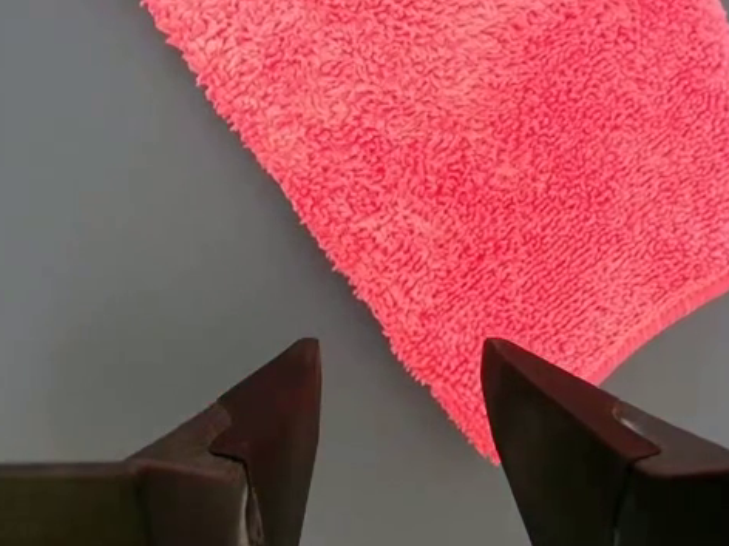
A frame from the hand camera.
Checking point (169, 443) against point (416, 418), the farther from the camera turns out to be point (416, 418).
The actual distance between point (167, 28) and point (121, 124) is close to 2.8 cm.
The camera is separated from point (119, 360) by 13.8 cm.
The range from the camera to point (121, 124) is 13.4 cm.
Looking through the camera, point (141, 232) is about 13.7 cm away.
The distance from the camera to point (596, 39) is 14.9 cm.
